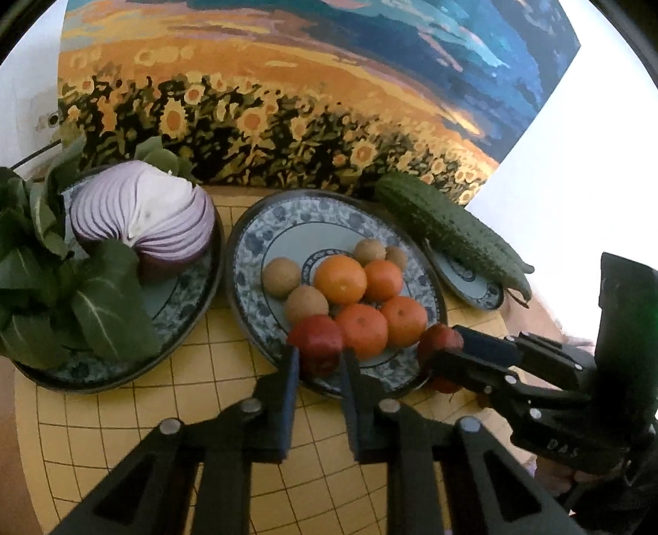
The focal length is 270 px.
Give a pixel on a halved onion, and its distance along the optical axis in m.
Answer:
[145,220], 0.107 m

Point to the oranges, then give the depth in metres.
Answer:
[361,314], 0.150 metres

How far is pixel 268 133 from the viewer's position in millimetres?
192

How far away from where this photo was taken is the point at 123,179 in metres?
0.11

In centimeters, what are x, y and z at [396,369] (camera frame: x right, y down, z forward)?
(4.6, 6.7, 16.5)

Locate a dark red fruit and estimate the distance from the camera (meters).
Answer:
[316,344], 0.122 meters

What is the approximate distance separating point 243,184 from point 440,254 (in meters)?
0.22

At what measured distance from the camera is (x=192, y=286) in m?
0.14

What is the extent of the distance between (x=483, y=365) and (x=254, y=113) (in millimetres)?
227

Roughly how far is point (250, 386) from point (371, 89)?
0.23 m

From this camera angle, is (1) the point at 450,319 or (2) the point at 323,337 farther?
(1) the point at 450,319

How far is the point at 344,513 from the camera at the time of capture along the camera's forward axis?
0.10 meters

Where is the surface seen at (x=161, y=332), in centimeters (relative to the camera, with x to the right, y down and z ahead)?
(-8.6, 3.2, 11.3)

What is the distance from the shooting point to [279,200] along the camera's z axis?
200 millimetres

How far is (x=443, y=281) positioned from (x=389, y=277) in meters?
0.12

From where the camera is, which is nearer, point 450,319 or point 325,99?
point 325,99

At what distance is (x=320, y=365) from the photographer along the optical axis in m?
0.12

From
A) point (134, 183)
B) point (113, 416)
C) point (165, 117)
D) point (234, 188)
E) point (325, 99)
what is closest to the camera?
point (113, 416)

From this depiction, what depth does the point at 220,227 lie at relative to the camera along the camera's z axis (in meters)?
0.16

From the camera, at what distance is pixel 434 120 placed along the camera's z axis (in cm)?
22.3
